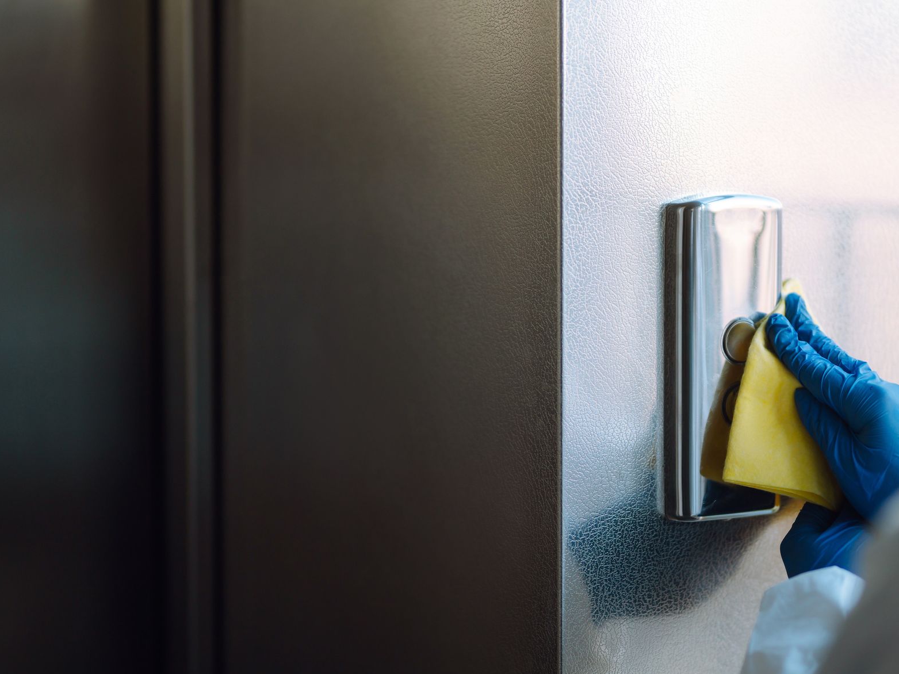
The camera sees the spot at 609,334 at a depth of 28.7 in.
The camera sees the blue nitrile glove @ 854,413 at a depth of 28.4 in.
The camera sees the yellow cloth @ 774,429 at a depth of 29.1 in.
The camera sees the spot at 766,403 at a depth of 29.1 in.
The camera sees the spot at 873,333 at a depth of 31.8 in.
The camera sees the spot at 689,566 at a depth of 30.1 in.
